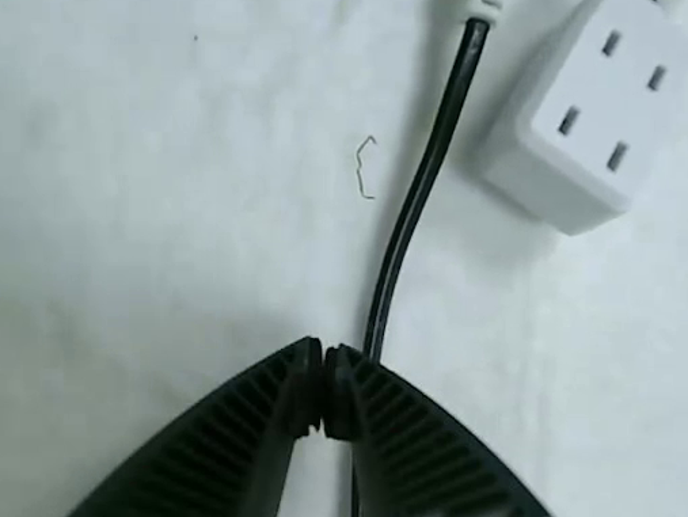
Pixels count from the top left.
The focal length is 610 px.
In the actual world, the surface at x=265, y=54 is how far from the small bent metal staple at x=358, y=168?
Around 3.2 cm.

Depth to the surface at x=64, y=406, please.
Around 12.6 cm.

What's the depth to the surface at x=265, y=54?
Around 13.6 cm.

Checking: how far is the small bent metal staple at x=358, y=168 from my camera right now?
Around 13.7 cm.

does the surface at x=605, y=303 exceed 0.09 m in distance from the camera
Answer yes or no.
Yes.

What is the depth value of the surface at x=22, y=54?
Around 12.9 cm.

